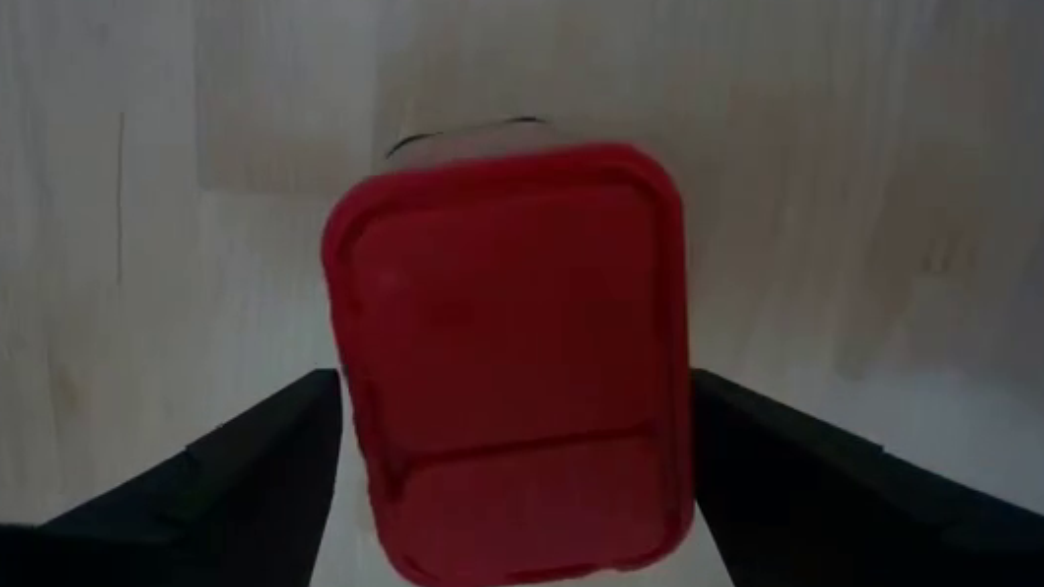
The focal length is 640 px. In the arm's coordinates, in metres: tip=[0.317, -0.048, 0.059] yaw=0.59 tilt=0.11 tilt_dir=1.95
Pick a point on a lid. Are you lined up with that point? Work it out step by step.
Lid: at (507, 257)
Spot straight below the gripper: (508, 387)
Offset right in the image ≈ -0.003 m
Offset up in the image ≈ 0.027 m
Image right, in the arm's axes = (cos(yaw), sin(yaw)) = (cos(0.59), sin(0.59)) = (0.831, 0.556)
Image up, in the arm's axes = (-sin(yaw), cos(yaw)) = (-0.556, 0.831)
Move = offset right × image right + offset up × image up = -0.003 × (0.831, 0.556) + 0.027 × (-0.556, 0.831) = (-0.018, 0.021) m
Target = tip + move = (0.317, -0.048) + (-0.018, 0.021) = (0.299, -0.027) m
Distance to move = √((-0.018)² + 0.021²) = 0.028 m
Lined up (within 0.02 m)? 0.028 ≥ 0.02, so no
